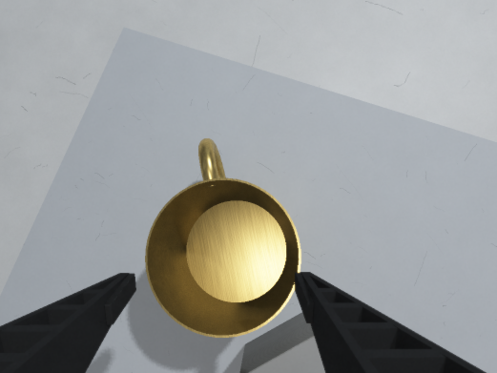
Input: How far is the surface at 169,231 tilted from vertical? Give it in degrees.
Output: Roughly 0°
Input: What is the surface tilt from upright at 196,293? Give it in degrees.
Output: Roughly 0°
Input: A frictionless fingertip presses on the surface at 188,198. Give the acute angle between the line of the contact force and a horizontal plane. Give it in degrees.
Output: Roughly 0°
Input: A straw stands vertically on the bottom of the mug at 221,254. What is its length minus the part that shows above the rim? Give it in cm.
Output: Roughly 7.6cm
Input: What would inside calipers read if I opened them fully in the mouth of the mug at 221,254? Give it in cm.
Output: Roughly 8.0cm
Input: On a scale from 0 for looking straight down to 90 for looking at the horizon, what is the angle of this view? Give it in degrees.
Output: Roughly 11°
